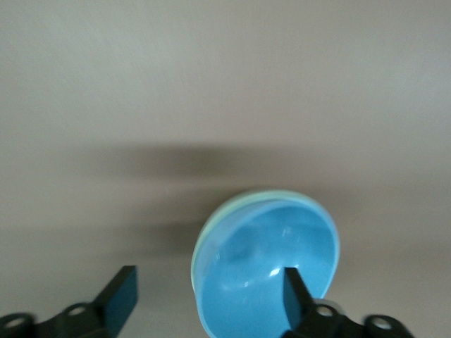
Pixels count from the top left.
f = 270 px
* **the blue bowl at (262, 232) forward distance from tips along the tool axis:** 7 cm
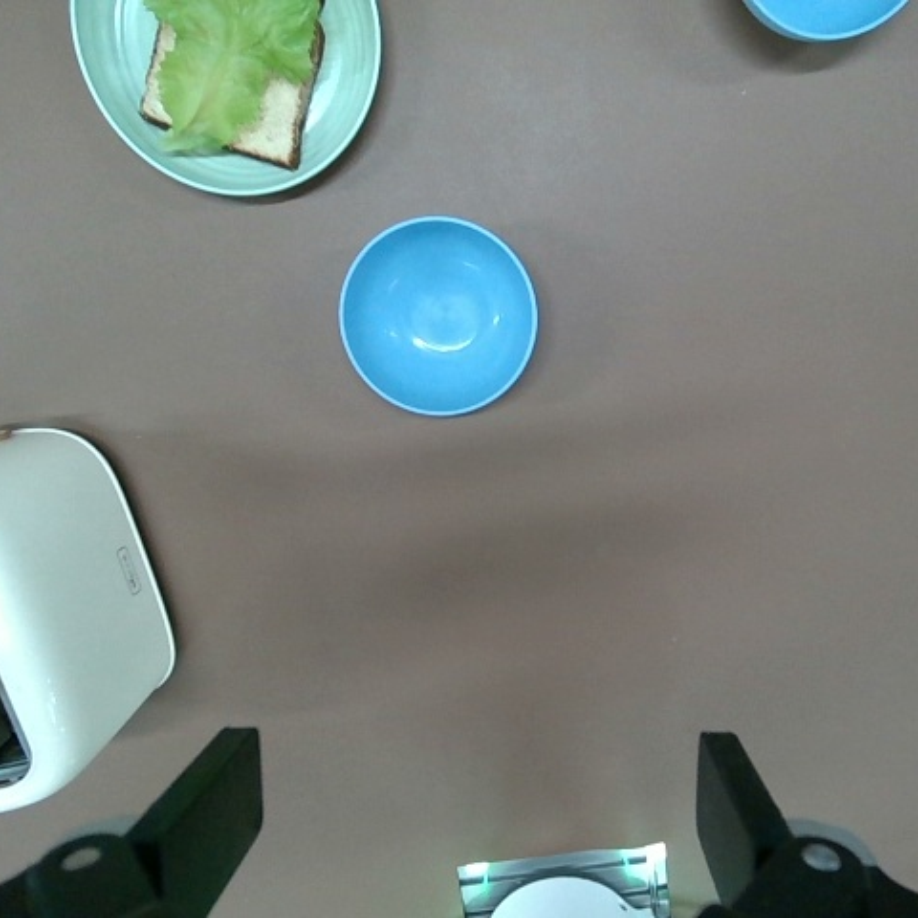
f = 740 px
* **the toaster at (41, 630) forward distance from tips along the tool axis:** 29 cm
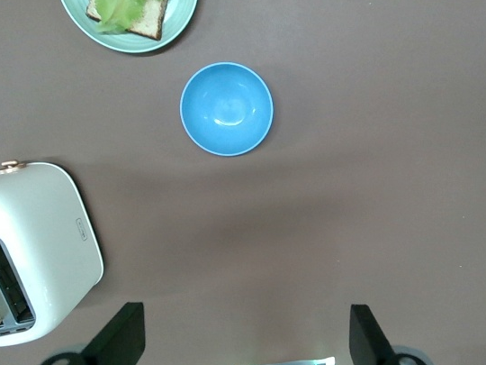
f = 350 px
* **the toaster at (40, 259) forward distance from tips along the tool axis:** 29 cm
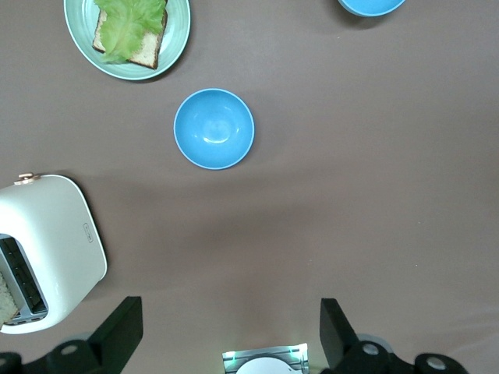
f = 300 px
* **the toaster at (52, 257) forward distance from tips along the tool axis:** 29 cm
